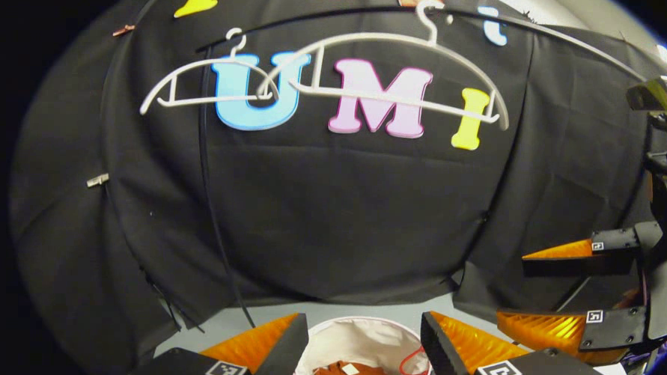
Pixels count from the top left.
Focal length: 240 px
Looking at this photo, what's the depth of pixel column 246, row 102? Along the camera's viewing axis, pixel column 246, row 102 is 73.0 cm out.
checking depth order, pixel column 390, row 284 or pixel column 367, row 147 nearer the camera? Of pixel column 390, row 284 and pixel column 367, row 147, the shallower in depth is pixel column 367, row 147.
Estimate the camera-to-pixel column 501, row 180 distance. The depth of pixel column 501, row 180 is 101.2 cm.
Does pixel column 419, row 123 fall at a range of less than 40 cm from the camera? No.
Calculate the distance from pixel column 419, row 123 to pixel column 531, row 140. Measured in 3D, the distance from pixel column 419, row 123 to pixel column 531, row 140 is 63.7 cm.
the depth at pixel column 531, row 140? The range from the camera to pixel column 531, row 140 is 86.2 cm.
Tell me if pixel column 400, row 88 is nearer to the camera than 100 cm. Yes.
